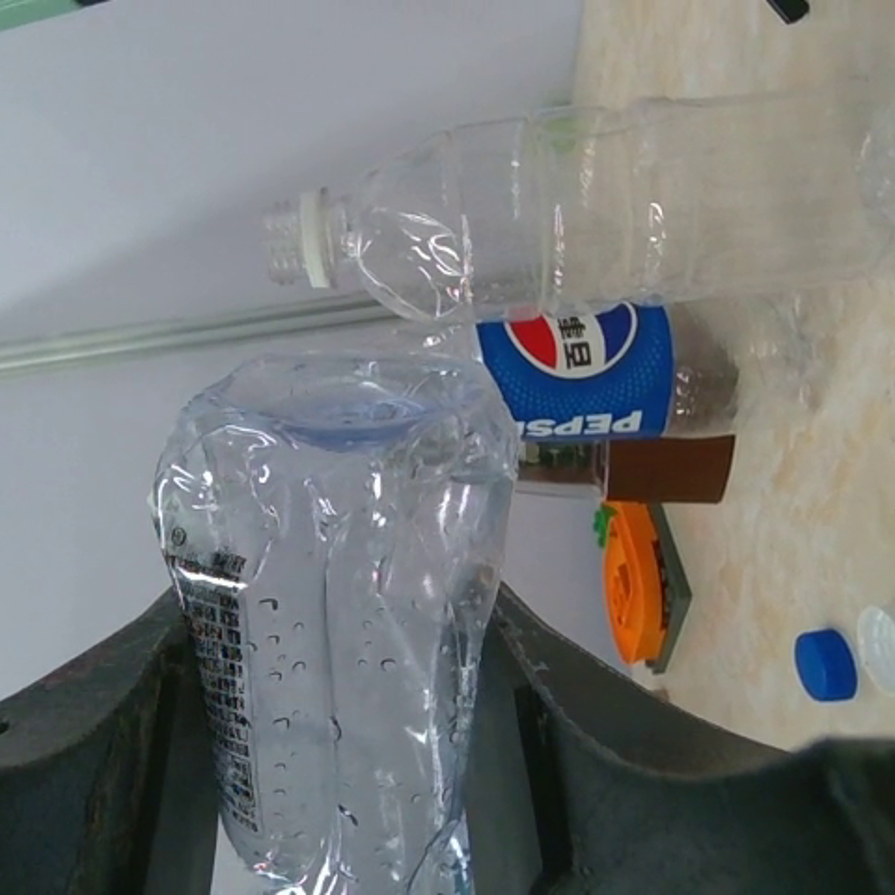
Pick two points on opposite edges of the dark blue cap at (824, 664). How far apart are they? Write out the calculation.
True span: about 2.9 cm
Endpoints: (820, 631), (830, 701)
Apparent span = sqrt((830 - 820)^2 + (701 - 631)^2) = 71 px
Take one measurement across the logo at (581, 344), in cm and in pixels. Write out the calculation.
True span: about 4.5 cm
Endpoints: (521, 354), (634, 337)
Apparent span = sqrt((634 - 521)^2 + (354 - 337)^2) = 114 px
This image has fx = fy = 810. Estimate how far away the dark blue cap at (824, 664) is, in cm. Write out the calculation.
Distance = focal length * true span / apparent span = 810 * 2.9 / 71 = 33.1 cm
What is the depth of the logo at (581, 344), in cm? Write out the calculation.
Distance = focal length * true span / apparent span = 810 * 4.5 / 114 = 32.0 cm
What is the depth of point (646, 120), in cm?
24.1
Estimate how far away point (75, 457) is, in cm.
97.0
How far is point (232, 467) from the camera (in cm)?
10.1
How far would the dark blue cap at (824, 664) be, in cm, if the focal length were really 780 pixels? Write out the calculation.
Distance = focal length * true span / apparent span = 780 * 2.9 / 71 = 31.9 cm
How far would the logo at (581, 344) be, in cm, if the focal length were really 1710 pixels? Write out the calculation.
Distance = focal length * true span / apparent span = 1710 * 4.5 / 114 = 67.5 cm
